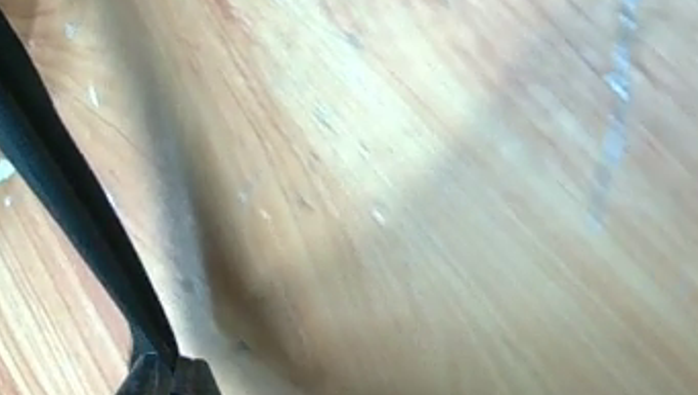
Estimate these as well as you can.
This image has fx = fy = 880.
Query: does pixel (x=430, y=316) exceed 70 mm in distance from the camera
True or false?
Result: True
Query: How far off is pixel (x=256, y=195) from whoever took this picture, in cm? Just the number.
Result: 14.3
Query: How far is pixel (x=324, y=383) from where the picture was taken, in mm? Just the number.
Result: 140
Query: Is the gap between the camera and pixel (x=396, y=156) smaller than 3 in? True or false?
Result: False
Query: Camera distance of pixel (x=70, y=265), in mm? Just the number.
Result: 187
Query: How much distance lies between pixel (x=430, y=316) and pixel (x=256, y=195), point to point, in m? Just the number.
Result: 0.037
